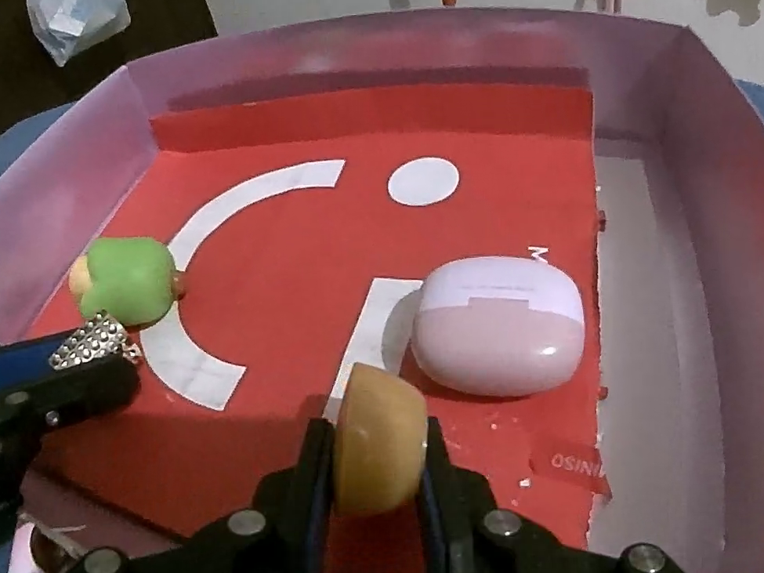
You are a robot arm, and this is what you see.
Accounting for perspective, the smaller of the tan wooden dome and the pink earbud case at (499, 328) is the tan wooden dome.
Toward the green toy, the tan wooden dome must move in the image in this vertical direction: up.
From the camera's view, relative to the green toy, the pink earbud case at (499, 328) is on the right.
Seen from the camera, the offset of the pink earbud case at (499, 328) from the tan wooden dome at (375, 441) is 0.034 meters right, 0.022 meters up and 0.032 meters forward.
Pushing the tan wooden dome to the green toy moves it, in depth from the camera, farther
